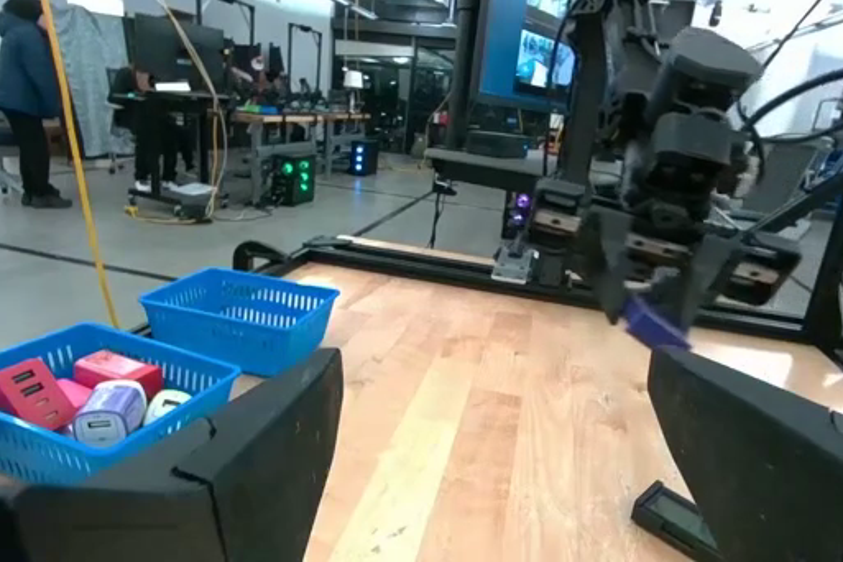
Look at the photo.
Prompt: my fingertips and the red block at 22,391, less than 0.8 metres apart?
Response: yes

